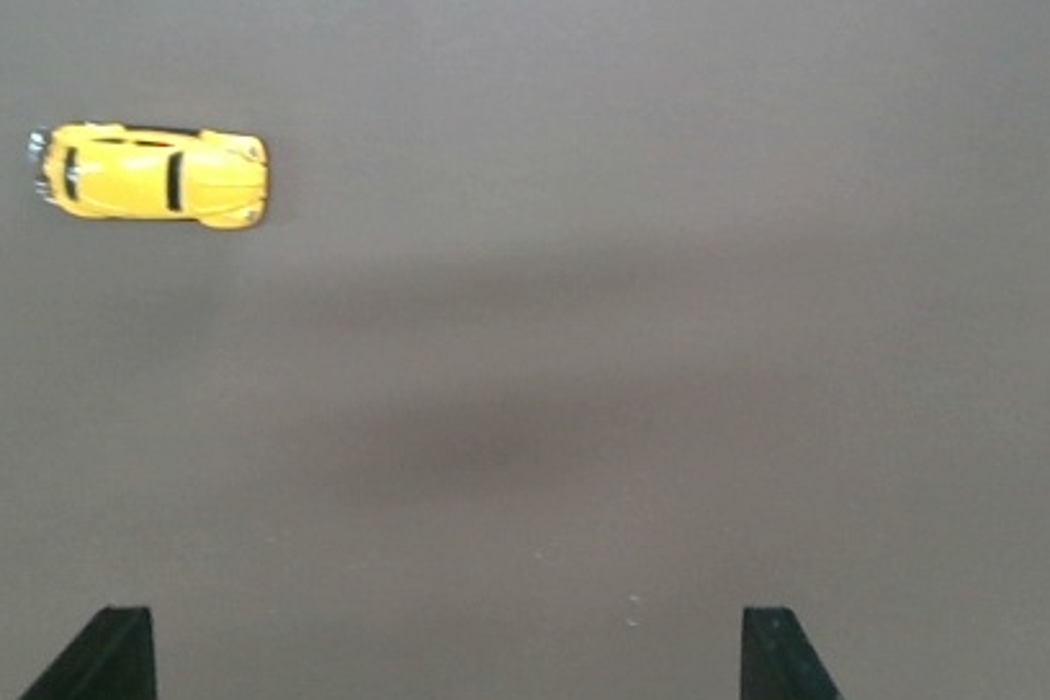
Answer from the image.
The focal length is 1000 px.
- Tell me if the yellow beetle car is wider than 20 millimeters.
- Yes
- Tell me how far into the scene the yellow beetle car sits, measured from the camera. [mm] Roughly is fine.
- 480 millimeters
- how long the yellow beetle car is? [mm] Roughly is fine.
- 115 millimeters
